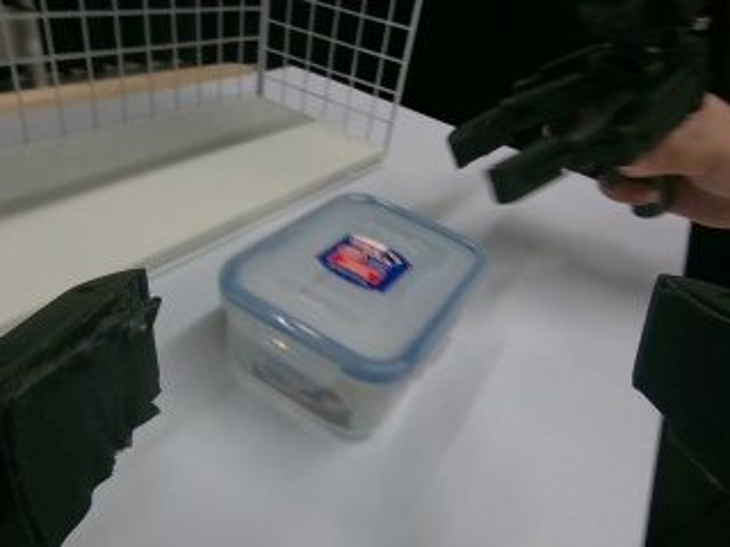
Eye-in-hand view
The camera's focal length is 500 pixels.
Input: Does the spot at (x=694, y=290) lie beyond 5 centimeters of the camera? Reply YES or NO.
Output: YES
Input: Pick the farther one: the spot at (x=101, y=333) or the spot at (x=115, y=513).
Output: the spot at (x=115, y=513)
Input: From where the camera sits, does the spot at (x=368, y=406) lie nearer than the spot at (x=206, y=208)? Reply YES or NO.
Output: YES
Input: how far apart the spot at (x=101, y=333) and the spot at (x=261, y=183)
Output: 29.2 centimeters
